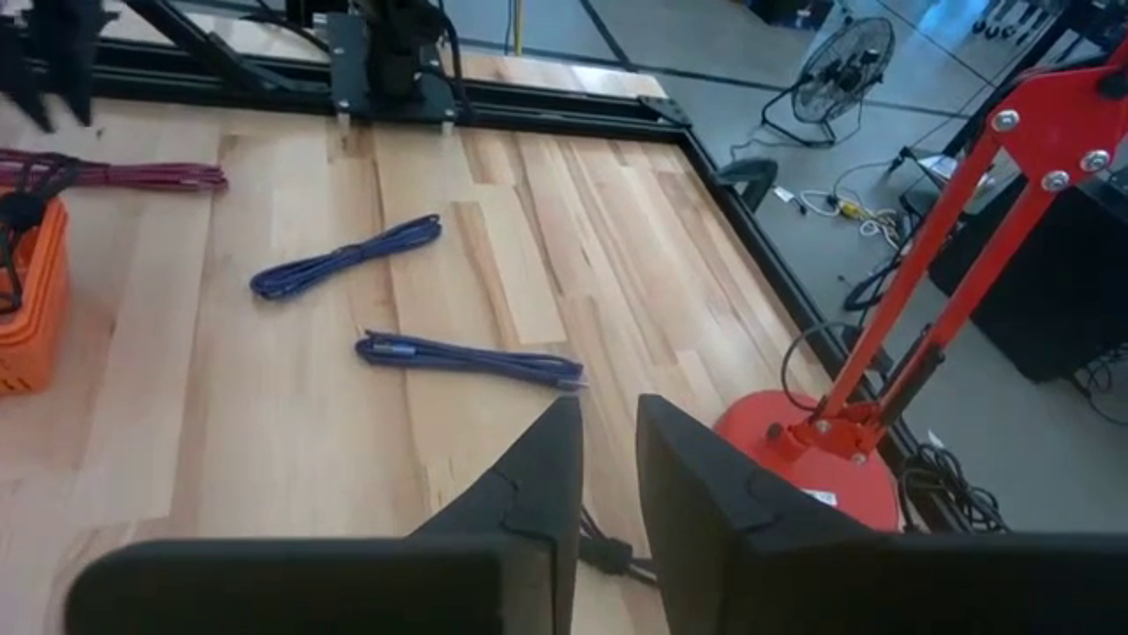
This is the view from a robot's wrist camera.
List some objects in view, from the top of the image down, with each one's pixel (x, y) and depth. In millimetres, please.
1. black fan: [836, 78]; 2898 mm
2. red desk lamp: [1061, 127]; 241 mm
3. dark red cable bundle: [184, 177]; 470 mm
4. dark blue cable bundle: [288, 279]; 430 mm
5. black cable bundle: [866, 293]; 2181 mm
6. orange plastic basket: [29, 336]; 298 mm
7. dark blue cable bundle: [378, 348]; 411 mm
8. black cable bundle: [1095, 378]; 2179 mm
9. black cable bundle: [933, 470]; 461 mm
10. black cable bundle: [610, 556]; 354 mm

